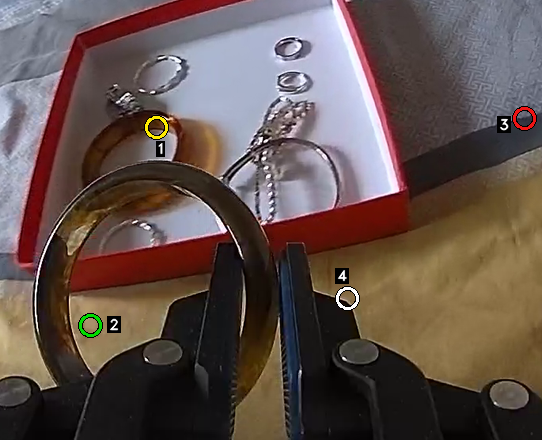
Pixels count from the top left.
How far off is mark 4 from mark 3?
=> 14.4 cm.
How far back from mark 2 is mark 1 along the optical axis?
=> 7.0 cm.
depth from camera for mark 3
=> 24.9 cm.
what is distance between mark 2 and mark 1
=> 14.1 cm.
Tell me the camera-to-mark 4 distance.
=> 22.7 cm.
